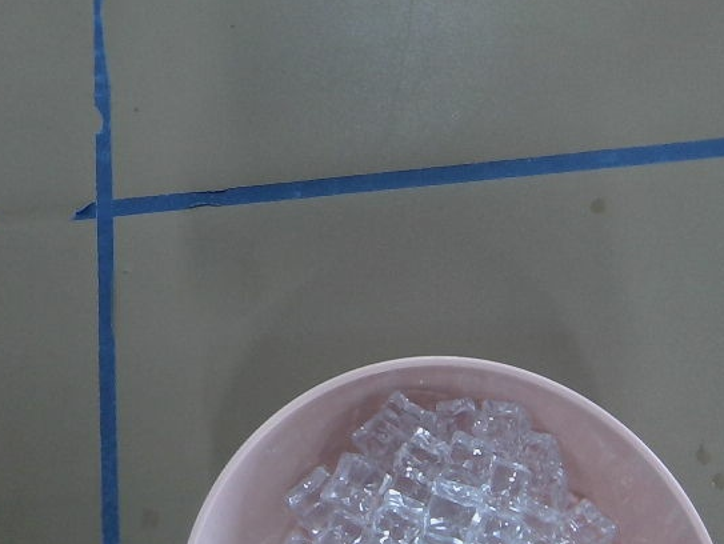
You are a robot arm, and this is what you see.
> Can you tell if the spot at pixel (594, 459) is closer to the camera than the spot at pixel (391, 252)?
Yes
> Estimate the camera's range to the spot at pixel (266, 238). [inches] A rough figure will do.
14 in
> How far are the spot at pixel (200, 504) and the spot at pixel (266, 238) from each other? [inches] A rough figure will do.
6 in
> What's the depth to the spot at pixel (175, 470)? [inches] A rough figure will do.
13 in
> Work out how far the spot at pixel (62, 99) is from the camera's viewpoint. [inches] A rough figure will do.
14 in
> From the camera, how far is the spot at pixel (523, 346)? [inches] A rough figure will do.
13 in
> Range to the spot at pixel (200, 504)? [inches] A rough figure will do.
13 in
> The spot at pixel (175, 470) and the spot at pixel (523, 346): distance? [inches] A rough figure will do.
8 in
